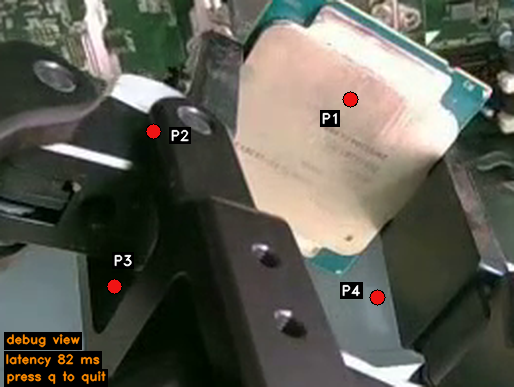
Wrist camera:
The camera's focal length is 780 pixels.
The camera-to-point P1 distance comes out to 14.0 cm.
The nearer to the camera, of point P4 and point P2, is point P2.
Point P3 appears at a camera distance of 10.8 cm.
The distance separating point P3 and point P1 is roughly 5.7 cm.
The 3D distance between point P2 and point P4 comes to 19.7 cm.
